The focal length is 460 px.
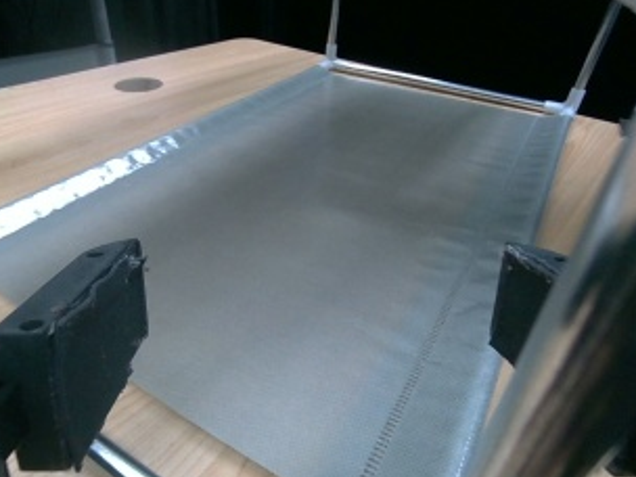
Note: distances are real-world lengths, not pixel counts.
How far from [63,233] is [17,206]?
0.040m

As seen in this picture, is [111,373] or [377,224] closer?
[111,373]

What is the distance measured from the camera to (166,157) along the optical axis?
0.331 m

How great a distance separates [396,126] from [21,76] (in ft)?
5.126

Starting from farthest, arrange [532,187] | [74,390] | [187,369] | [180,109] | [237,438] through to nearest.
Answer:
[180,109]
[532,187]
[187,369]
[237,438]
[74,390]

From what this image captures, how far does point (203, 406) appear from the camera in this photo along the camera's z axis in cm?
16.8

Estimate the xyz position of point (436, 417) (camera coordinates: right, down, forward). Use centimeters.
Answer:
(4.4, 6.7, 17.5)

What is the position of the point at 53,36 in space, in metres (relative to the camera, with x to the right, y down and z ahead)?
(-0.944, -0.722, 1.535)

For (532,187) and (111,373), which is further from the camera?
(532,187)

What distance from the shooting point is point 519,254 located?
0.296 feet

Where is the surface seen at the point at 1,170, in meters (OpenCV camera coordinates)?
(-0.225, -0.048, 0.302)

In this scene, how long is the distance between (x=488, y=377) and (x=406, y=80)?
1.333 feet

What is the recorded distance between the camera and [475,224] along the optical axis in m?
0.290

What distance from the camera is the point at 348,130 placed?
0.399m

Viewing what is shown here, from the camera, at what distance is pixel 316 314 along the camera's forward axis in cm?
21.3

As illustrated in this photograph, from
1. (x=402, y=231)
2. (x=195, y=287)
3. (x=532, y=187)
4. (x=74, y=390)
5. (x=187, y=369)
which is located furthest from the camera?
(x=532, y=187)

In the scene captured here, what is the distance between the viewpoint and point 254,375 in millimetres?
182

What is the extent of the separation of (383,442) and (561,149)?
0.330 metres

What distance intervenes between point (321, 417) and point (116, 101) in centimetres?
38.0

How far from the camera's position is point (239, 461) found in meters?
0.153

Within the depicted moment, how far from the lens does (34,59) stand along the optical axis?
1.473 m

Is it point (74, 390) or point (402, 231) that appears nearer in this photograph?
point (74, 390)

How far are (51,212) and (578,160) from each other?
394 mm
